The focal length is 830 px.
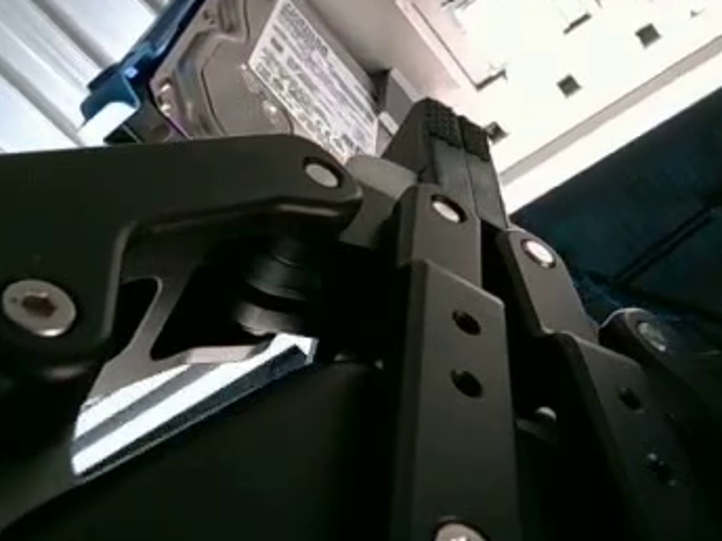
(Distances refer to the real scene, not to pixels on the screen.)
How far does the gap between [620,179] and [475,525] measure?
127.8 centimetres

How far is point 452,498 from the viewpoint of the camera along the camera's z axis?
0.233 feet

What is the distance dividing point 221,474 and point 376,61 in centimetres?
30.1

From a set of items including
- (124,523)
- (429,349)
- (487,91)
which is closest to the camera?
(124,523)

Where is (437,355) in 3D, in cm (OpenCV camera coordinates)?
(0.8, 0.9, 8.6)

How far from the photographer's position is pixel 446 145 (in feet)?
0.478

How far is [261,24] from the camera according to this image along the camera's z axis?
11.13 inches

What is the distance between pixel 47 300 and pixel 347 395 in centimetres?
3.2

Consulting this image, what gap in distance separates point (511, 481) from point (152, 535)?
0.031 m

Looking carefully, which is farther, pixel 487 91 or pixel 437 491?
pixel 487 91

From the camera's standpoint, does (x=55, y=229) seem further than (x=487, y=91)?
No

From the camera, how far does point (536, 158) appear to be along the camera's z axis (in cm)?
39.0

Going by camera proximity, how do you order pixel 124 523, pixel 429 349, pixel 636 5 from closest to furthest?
pixel 124 523 → pixel 429 349 → pixel 636 5

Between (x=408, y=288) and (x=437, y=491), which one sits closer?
(x=437, y=491)

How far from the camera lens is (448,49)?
33.9cm

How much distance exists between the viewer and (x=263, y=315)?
0.114 metres

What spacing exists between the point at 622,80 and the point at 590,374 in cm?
30.0

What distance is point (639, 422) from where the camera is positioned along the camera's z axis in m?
0.089

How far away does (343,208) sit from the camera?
0.110m

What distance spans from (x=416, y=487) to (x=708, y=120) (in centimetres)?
126.8

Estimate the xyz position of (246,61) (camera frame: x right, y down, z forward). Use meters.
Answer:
(-0.036, -0.066, 0.258)

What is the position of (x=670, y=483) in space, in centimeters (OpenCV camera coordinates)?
(3.1, 2.1, 8.3)

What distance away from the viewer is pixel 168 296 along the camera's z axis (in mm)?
101
